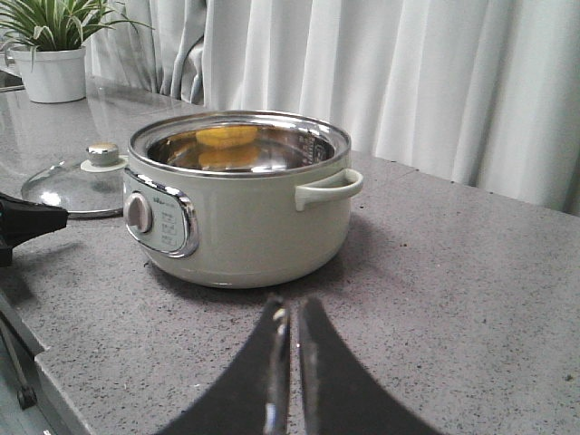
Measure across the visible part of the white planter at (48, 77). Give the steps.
True span ~ 12.8 cm
Edge pixels: (48, 52), (48, 102)
Span in the image = 102 - 52 = 50 px
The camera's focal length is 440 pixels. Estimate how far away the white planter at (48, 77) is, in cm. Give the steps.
Depth = focal length * true span / span in the image = 440 * 12.8 / 50 = 112.6 cm
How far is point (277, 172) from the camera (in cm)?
38.8
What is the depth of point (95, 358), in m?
0.367
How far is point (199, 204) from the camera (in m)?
0.393
